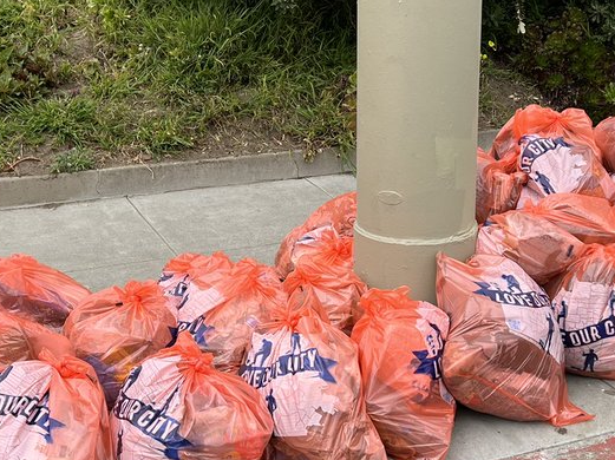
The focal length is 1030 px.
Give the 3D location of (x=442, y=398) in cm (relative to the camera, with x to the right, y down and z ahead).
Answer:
(44, 55, 335)

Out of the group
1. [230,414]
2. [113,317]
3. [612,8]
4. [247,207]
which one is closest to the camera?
[230,414]

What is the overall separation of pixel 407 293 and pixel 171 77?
3604mm

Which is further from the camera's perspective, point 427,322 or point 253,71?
point 253,71

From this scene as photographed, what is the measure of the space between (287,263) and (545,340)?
120 cm

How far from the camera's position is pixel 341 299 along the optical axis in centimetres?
363

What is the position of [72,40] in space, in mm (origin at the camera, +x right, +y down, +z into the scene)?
(-1608, -1302, 7138)

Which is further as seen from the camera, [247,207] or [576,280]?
[247,207]

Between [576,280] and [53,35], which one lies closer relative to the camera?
[576,280]

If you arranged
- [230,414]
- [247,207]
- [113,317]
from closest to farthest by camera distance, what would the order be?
[230,414]
[113,317]
[247,207]

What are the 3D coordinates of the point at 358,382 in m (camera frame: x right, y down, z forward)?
(0.16, 0.47, 3.17)

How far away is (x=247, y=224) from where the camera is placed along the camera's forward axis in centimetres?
567

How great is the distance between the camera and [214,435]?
2.91 metres

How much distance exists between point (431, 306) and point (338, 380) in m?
0.54

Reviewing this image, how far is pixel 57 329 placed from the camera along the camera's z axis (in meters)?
3.83

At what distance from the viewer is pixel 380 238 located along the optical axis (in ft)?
12.0

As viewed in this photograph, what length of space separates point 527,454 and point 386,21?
1487mm

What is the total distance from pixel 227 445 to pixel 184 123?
12.8 ft

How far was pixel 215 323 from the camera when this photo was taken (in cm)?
351

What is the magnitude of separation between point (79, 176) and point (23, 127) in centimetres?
51

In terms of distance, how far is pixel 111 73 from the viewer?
6.80 m

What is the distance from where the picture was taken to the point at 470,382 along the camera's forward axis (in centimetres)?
337

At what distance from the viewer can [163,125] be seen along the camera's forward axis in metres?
6.48
